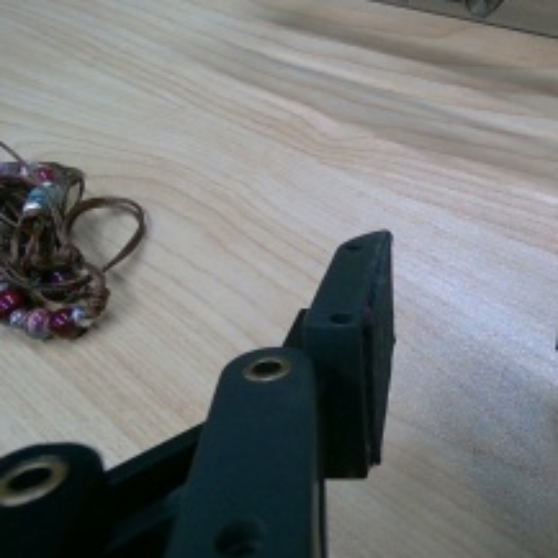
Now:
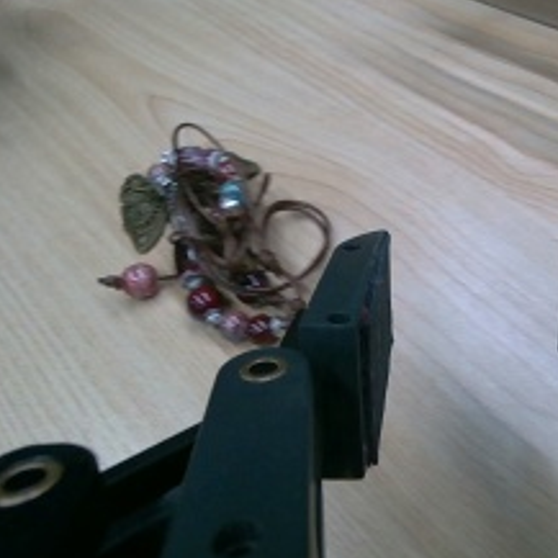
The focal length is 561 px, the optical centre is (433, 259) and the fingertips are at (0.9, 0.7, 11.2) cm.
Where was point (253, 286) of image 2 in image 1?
[57, 282]
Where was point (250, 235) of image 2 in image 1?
[53, 233]
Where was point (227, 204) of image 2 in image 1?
[28, 207]
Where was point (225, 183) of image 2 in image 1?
[32, 190]
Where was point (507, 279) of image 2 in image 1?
[310, 237]
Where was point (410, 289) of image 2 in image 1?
[222, 262]
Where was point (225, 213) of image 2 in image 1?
[23, 215]
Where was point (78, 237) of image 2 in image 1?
out of view
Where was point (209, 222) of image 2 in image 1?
[15, 228]
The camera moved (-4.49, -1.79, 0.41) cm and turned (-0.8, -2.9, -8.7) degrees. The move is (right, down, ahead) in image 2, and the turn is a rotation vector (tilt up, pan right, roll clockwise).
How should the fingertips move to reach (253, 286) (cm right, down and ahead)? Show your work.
In image 1: (57, 282)
Lens distortion: small
Corrected for the turn = (57, 282) rotated by (0.8, 2.9, 8.7) degrees = (98, 220)
Disparity in x = 98 - 253 = -155 px
Pixels from centre = 98 - 433 = -335 px
Depth = (focal length × move right - pixels from centre × move ahead) / disparity = (561 × (-4.49) - (-335) × 0.41) / (-155) = (-2518.89 - (-137.35)) / (-155) = -2381.54 / (-155) = 15.4 cm
Right of the camera = (x - centre x) × depth / focal length = (253 - 433) × 15.4 / 561 = -4.9 cm
Down from the camera = (y - centre y) × depth / focal length = (286 - 259) × 15.4 / 561 = 0.7 cm
From the fingertips = (right, down, depth) - fingertips = (-4.9, 0.7, 15.4) - (0.9, 0.7, 11.2) = (-5.8, 0.0, 4.2) cm
Between the fingers? no
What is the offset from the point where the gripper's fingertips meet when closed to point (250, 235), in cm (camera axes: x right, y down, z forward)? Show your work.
In image 1: (53, 233)
Lens distortion: small
Corrected for the turn = (53, 233) rotated by (0.8, 2.9, 8.7) degrees = (101, 173)
Disparity in x = 101 - 250 = -149 px
Pixels from centre = 101 - 433 = -332 px
Depth = (focal length × move right - pixels from centre × move ahead) / disparity = (561 × (-4.49) - (-332) × 0.41) / (-149) = (-2518.89 - (-136.12)) / (-149) = -2382.77 / (-149) = 16.0 cm
Right of the camera = (x - centre x) × depth / focal length = (250 - 433) × 16.0 / 561 = -5.2 cm
Down from the camera = (y - centre y) × depth / focal length = (235 - 259) × 16.0 / 561 = -0.7 cm
From the fingertips = (right, down, depth) - fingertips = (-5.2, -0.7, 16.0) - (0.9, 0.7, 11.2) = (-6.1, -1.4, 4.8) cm
Between the fingers? no
